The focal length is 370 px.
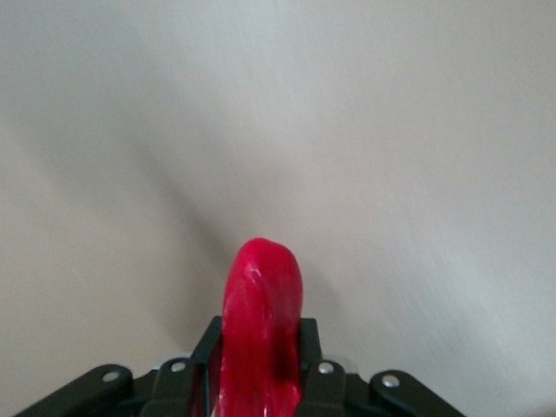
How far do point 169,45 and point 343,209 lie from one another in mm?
141

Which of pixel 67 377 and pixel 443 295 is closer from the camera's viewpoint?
pixel 443 295

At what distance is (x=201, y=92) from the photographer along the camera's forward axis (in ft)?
0.726

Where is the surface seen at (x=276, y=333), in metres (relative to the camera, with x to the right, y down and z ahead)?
(-0.001, 0.045, 0.133)

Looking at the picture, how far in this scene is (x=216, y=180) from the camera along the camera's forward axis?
228mm

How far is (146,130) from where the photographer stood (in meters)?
0.227

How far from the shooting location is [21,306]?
252 mm

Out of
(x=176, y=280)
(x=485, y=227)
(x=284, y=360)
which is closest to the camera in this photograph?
(x=284, y=360)

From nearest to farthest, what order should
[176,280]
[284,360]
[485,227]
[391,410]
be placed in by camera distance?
[391,410] → [284,360] → [485,227] → [176,280]

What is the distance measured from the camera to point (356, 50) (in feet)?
0.691

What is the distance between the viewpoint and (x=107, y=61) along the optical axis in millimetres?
223

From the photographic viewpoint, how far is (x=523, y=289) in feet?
0.729

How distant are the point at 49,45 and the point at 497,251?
0.296 metres

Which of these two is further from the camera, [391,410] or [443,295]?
[443,295]

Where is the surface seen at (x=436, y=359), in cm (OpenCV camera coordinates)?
(10.1, 9.7, 23.4)

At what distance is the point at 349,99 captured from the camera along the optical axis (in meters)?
0.215

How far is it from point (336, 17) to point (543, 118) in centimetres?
13.1

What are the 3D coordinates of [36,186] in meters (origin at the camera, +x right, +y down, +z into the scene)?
(-0.154, -0.014, 0.239)

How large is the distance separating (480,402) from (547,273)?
94 millimetres

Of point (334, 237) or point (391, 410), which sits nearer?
point (391, 410)

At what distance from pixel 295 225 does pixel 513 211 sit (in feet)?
0.426

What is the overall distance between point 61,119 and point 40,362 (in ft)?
0.547

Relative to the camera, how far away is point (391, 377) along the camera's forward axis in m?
0.108
